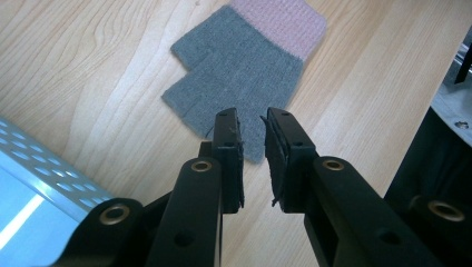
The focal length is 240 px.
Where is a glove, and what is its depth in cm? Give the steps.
Location: (243, 52)
Endpoints: (185, 35), (294, 89)
Span in pixels = √((294 − 185)² + (89 − 35)²) = 122 px
Physical span ≈ 10.6 cm
Distance = focal length × physical span ÷ span in pixels = 240 × 10.6 ÷ 122 = 20.9 cm
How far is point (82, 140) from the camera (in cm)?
18.7
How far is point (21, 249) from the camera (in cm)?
16.8
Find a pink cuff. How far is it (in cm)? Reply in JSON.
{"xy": [285, 19], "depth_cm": 22.4}
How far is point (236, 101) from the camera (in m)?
0.201
